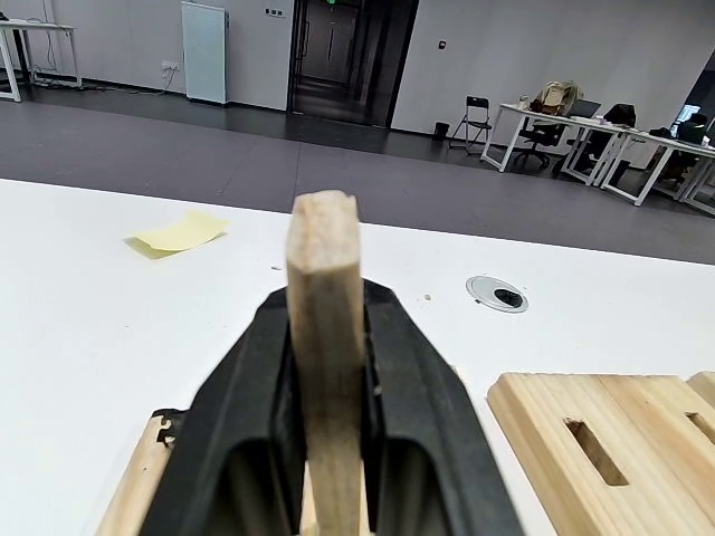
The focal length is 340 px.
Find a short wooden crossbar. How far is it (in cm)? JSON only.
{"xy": [324, 335], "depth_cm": 6.1}
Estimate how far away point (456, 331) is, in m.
0.285
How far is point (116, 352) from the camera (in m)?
0.217
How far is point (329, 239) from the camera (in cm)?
6.2
